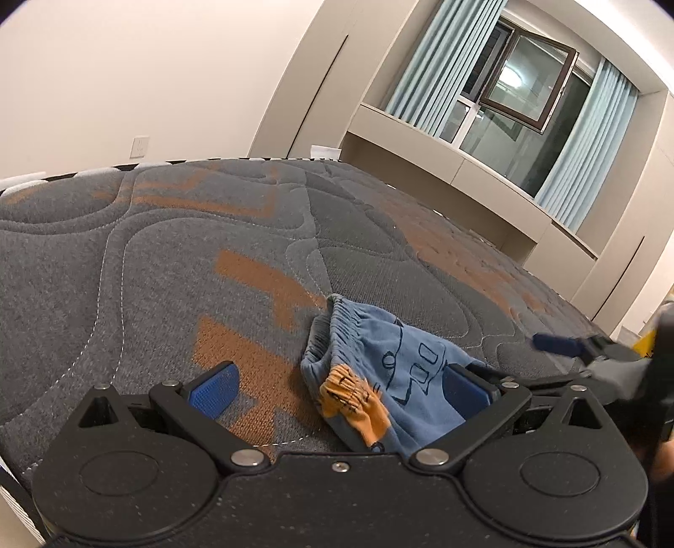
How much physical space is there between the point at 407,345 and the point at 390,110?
6.881 feet

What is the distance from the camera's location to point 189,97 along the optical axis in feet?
3.497

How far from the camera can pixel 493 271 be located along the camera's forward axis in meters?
0.804

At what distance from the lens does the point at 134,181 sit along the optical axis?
289 millimetres

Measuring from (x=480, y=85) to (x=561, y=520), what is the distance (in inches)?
102.26

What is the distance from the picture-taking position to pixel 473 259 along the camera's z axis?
2.558 ft

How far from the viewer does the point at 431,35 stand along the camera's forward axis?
1574 millimetres

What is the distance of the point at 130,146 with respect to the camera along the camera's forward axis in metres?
0.946

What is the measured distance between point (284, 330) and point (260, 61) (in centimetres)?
169.2

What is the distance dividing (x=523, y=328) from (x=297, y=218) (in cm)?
42.7

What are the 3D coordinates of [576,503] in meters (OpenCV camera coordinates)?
(0.045, 0.041, 0.038)

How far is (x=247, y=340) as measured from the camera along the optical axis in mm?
177

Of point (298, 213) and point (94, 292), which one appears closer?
point (94, 292)

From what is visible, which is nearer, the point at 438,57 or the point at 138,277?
the point at 138,277

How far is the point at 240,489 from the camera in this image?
1.97 inches

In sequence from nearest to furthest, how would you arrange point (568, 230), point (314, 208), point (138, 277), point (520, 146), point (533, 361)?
point (138, 277), point (533, 361), point (314, 208), point (568, 230), point (520, 146)

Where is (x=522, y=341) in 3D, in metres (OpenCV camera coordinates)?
(0.282, 0.074, 0.440)

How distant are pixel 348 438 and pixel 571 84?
9.488ft

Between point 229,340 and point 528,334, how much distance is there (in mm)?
513

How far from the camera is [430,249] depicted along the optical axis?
0.626 metres

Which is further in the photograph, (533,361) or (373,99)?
(373,99)

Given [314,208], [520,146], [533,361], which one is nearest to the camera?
[533,361]

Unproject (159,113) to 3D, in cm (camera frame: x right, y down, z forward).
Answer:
(-75.6, -74.1, 97.9)
